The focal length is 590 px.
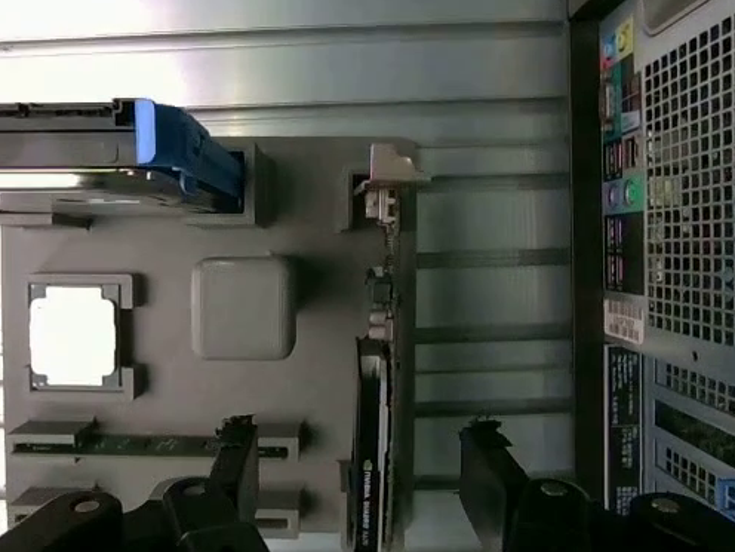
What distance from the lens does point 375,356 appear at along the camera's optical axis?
23.4cm

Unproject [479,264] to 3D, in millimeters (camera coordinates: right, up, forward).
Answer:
(58, 6, 310)

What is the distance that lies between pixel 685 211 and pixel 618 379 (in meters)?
0.10

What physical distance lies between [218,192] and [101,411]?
0.492ft

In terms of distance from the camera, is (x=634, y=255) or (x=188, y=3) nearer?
(x=634, y=255)

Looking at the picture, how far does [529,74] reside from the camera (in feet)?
1.00

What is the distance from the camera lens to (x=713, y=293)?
0.21 m

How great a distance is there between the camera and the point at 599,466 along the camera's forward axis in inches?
11.93

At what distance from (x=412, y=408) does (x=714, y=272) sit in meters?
0.16

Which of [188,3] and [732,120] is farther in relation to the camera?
[188,3]

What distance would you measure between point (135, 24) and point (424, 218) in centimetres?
18.4

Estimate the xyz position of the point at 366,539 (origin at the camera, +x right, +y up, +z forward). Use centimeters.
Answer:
(0.0, -10.6, 23.7)

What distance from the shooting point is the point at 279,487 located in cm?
30.5

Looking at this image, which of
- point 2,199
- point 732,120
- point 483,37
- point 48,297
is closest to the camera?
point 732,120

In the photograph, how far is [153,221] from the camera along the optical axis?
29.6 centimetres

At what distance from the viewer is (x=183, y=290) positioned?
299mm

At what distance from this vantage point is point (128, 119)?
0.15 meters

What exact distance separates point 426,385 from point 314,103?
0.16 metres

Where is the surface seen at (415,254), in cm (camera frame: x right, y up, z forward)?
(2.5, 1.1, 30.7)

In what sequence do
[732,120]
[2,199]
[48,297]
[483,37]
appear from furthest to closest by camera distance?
[483,37], [48,297], [2,199], [732,120]

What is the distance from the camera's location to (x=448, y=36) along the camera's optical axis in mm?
303

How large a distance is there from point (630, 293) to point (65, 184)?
0.776 feet
